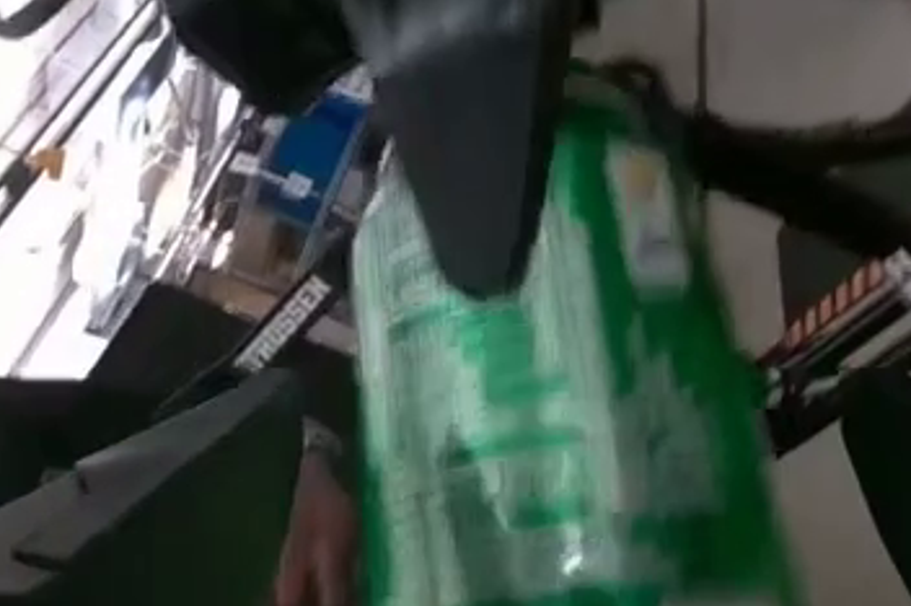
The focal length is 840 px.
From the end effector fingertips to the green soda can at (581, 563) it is 2.1 centimetres.
